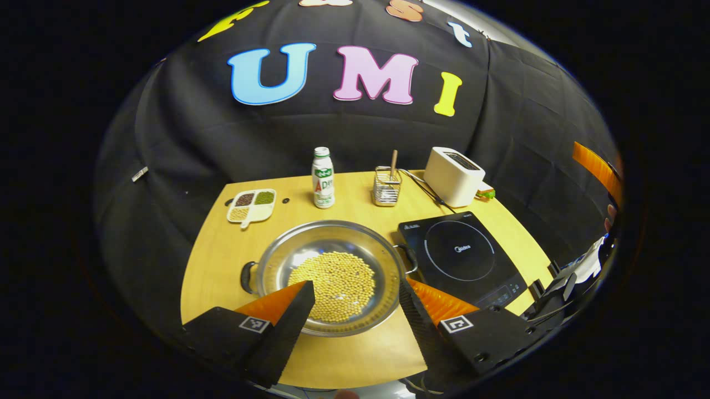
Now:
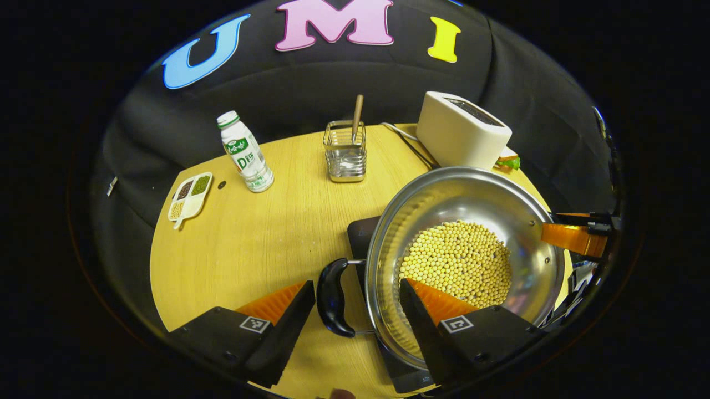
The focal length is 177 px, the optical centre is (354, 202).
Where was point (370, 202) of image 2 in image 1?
[402, 220]
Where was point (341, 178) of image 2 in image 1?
[383, 203]
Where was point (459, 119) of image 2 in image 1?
[451, 167]
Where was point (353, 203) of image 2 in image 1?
[390, 220]
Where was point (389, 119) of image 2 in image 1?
[403, 166]
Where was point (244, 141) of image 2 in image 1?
[330, 170]
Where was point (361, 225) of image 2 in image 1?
[406, 224]
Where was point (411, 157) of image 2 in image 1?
[421, 193]
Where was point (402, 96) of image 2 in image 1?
[414, 149]
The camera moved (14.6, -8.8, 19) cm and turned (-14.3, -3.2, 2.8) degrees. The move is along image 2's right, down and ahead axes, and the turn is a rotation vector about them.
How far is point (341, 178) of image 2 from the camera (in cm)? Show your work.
In image 1: (383, 203)
Lens distortion: small
Corrected for the turn = (383, 203) rotated by (14.3, 3.2, -2.8) degrees = (393, 156)
Parallax in x = 393 - 341 = 52 px
Pixels from centre = 393 - 354 = 39 px
Depth = (focal length * move right - pixels from centre * move ahead) / parallax = (177 * 14.6 - 39 * 19) / 52 = (2584.2 - 741) / 52 = 1843.2 / 52 = 35.4 cm
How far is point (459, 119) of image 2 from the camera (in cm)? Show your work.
In image 1: (451, 167)
Lens distortion: too large to triangulate
Depth: about 27.2 cm
